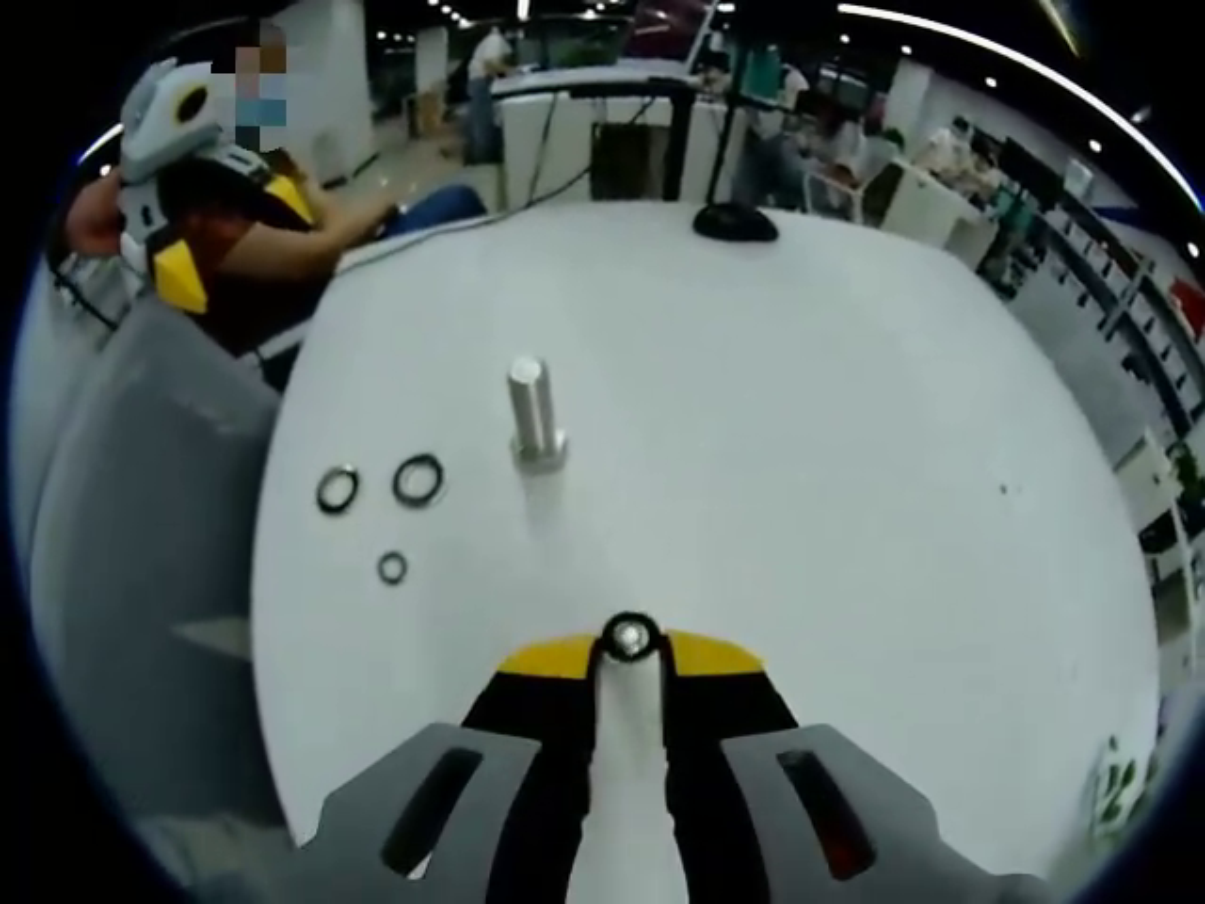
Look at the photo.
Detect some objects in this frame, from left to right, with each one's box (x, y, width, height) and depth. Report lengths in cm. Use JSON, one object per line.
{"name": "silver metal bolt", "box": [508, 356, 59, 117], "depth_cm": 20.7}
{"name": "silver metal bolt", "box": [612, 622, 39, 35], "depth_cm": 12.3}
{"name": "black round stand base", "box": [693, 202, 86, 41], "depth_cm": 37.6}

